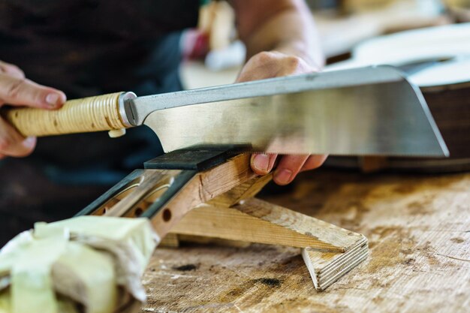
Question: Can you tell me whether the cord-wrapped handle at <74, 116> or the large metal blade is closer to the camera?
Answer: The large metal blade

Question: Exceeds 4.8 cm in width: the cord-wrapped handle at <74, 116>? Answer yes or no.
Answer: No

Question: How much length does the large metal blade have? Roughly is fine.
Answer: About 23 cm

